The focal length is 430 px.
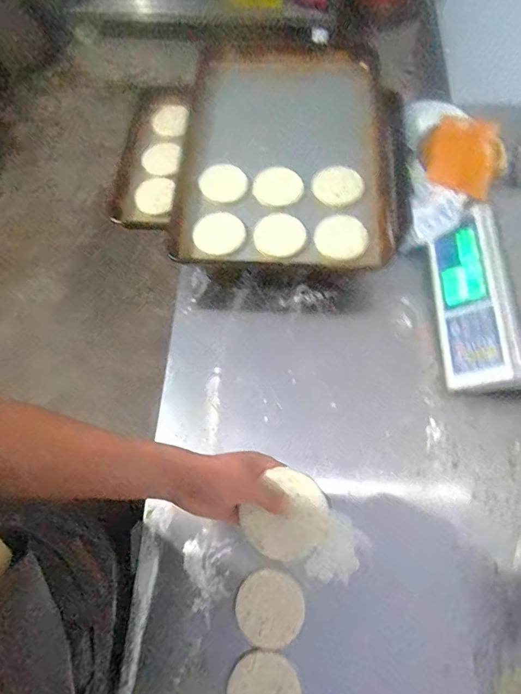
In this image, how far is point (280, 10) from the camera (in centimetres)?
214.4

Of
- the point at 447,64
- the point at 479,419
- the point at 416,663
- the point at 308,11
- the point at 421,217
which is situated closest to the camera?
the point at 416,663

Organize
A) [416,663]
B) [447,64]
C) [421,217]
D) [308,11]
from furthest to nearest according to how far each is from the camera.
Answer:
[308,11] > [447,64] > [421,217] > [416,663]

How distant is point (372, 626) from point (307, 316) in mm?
498

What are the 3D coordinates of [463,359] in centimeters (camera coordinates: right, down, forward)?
(33.6, 2.0, 70.6)

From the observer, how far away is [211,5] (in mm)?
2156

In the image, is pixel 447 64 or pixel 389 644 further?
pixel 447 64

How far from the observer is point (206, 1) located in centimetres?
213.4

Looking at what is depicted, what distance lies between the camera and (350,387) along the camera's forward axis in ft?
2.418

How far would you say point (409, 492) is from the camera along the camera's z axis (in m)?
0.678

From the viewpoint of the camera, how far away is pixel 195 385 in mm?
755

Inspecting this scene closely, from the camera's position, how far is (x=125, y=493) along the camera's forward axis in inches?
17.30

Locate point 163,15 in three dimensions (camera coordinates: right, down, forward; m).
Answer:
(-0.496, -1.699, 2.184)

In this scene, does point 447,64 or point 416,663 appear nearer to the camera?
point 416,663

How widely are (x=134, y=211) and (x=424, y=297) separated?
608 mm

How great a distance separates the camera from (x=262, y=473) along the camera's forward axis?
18.54 inches

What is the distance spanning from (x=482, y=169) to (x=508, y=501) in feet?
1.937

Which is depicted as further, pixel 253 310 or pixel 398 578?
pixel 253 310

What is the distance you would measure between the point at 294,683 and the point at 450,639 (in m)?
0.226

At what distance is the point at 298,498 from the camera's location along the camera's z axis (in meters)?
0.464

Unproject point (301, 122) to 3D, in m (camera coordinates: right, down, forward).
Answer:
(0.088, -0.488, 0.926)

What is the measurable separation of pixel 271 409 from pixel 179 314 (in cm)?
25.3

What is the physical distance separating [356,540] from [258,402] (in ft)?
0.868
